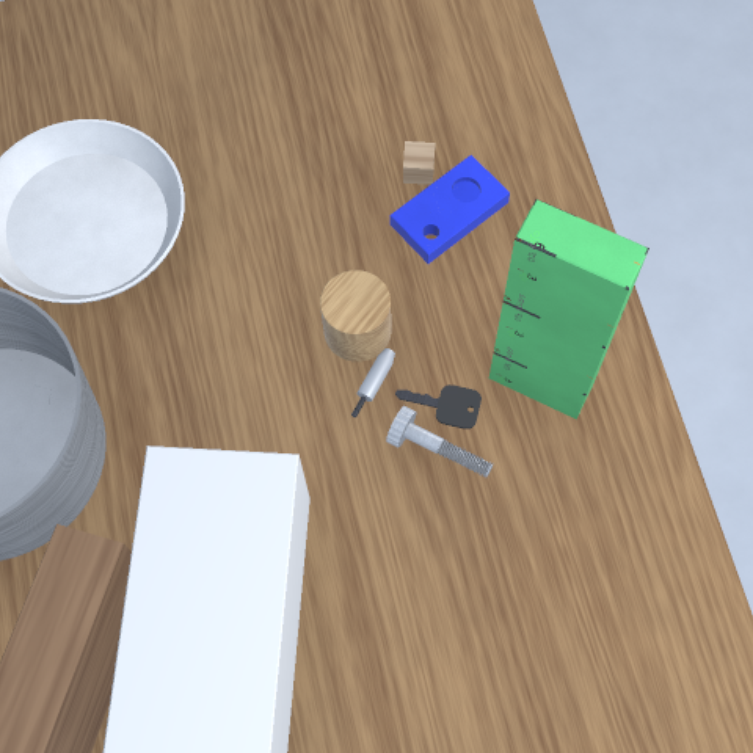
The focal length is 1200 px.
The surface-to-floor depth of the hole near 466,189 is 5 millimeters.
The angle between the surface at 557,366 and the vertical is 0°.
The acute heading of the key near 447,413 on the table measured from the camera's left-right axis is 14°.
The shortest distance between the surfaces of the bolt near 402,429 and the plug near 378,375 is 21 millimeters.
